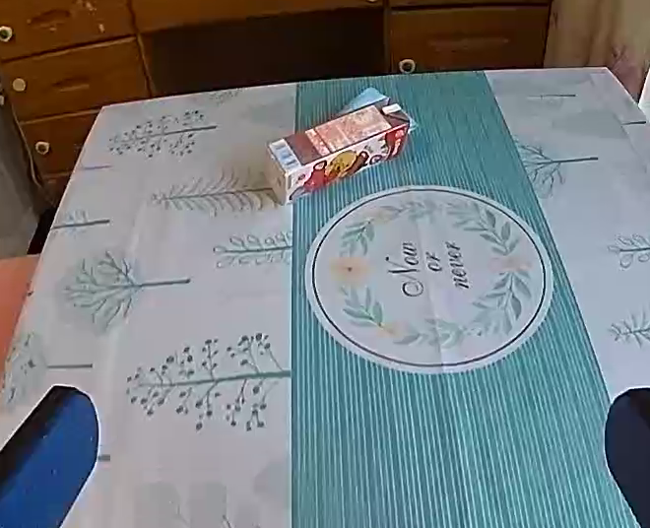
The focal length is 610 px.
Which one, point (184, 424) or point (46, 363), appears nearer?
point (184, 424)

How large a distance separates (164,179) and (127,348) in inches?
8.10

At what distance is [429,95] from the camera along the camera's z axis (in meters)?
0.673

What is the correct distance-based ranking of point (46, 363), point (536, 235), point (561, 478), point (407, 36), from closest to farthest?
point (561, 478), point (46, 363), point (536, 235), point (407, 36)

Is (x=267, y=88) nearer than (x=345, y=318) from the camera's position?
No

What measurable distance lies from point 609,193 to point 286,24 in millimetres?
781

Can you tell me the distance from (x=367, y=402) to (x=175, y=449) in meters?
0.140

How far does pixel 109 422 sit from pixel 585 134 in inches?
21.45

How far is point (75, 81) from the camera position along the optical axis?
3.810 feet

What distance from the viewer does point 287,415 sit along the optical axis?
42.0 cm

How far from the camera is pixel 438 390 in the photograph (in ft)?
1.386

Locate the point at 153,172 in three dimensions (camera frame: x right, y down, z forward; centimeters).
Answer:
(-18.1, -9.4, 61.4)

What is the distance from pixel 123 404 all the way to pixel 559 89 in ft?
1.912

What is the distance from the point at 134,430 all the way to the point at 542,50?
43.61 inches

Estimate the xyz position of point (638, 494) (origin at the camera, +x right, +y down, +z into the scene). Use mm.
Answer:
(56, 42, 93)

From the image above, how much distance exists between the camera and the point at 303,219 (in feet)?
1.809

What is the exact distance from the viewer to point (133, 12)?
1060mm

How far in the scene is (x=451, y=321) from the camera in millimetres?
461

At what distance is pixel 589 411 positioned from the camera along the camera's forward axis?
0.397 metres

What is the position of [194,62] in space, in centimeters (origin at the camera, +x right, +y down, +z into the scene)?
(-26.7, -40.5, 116.3)

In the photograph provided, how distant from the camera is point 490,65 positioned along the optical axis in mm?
1183

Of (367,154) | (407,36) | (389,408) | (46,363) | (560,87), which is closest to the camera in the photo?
(389,408)

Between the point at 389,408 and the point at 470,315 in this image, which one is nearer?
the point at 389,408
